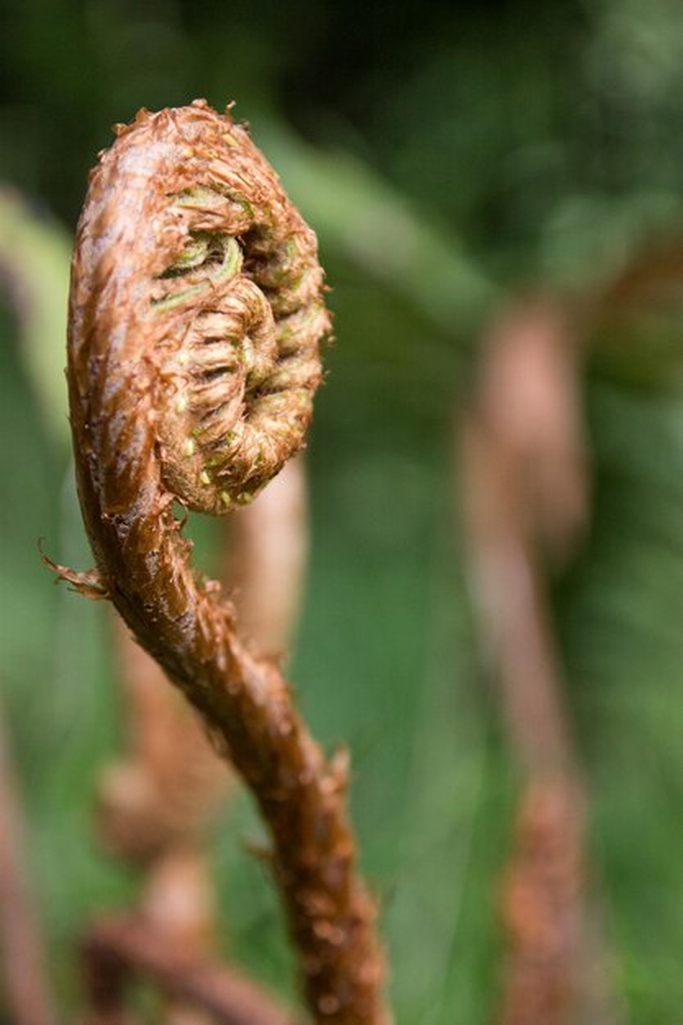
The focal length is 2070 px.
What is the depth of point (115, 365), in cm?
21.1
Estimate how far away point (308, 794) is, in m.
0.254
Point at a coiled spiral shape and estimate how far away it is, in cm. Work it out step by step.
Pixel: (210, 297)
Edges: (167, 110), (253, 496)
Span in pixels = √((253 − 167)² + (496 − 110)²) = 395 px
Real span ≈ 4.3 cm
Distance = focal length × real span / span in pixels = 2070 × 4.3 / 395 = 22.5 cm
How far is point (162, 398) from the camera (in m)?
0.217
